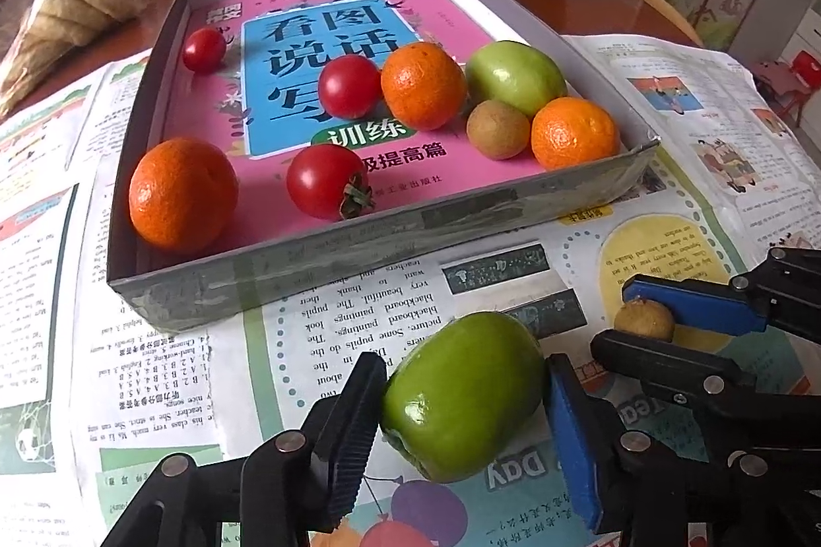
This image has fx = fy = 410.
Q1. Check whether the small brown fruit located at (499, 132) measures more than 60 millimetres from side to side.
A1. No.

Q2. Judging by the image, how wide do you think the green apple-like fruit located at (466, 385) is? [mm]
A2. 34 millimetres.

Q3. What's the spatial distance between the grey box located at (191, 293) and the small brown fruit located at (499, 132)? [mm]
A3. 134 millimetres.

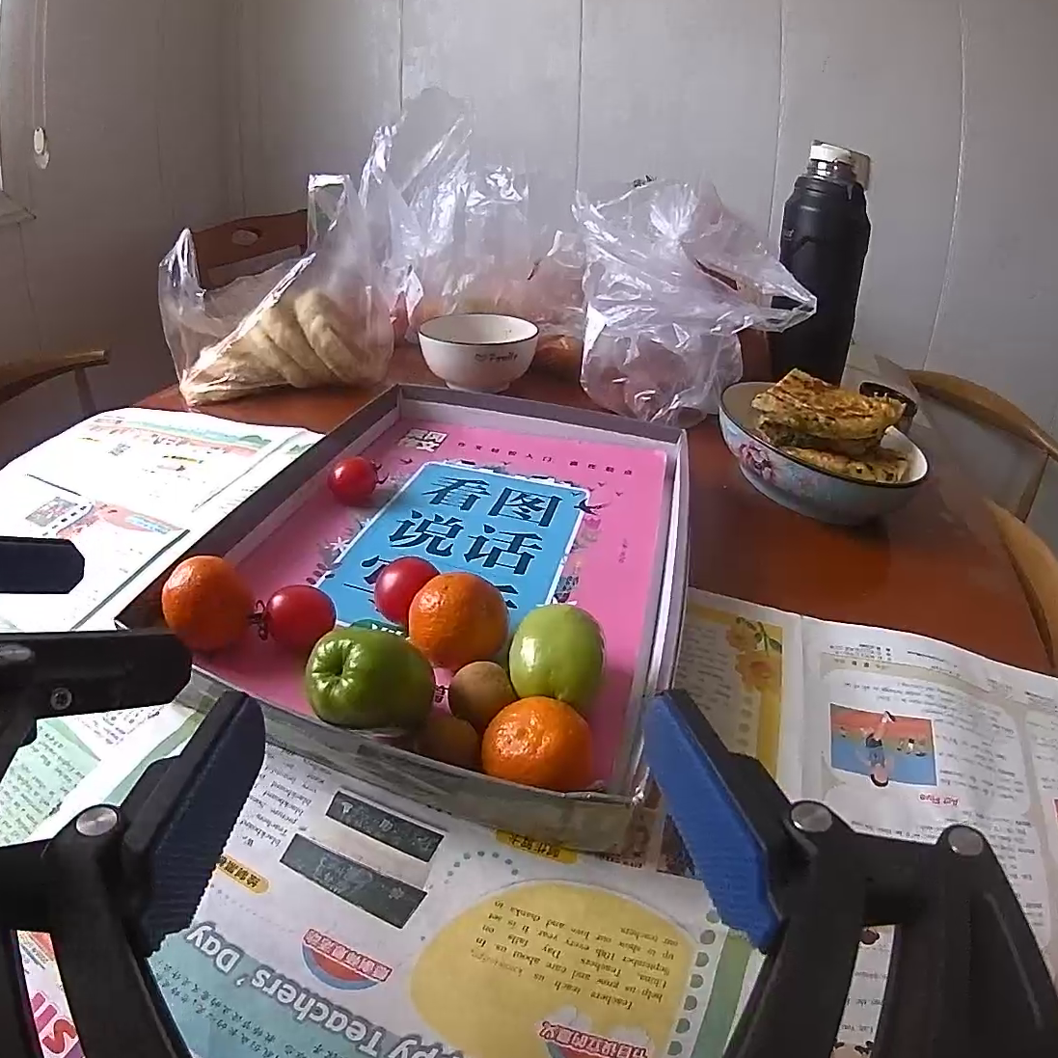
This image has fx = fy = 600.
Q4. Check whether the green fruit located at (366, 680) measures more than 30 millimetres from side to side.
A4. Yes.

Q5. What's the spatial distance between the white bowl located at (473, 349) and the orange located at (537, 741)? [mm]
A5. 387 millimetres.

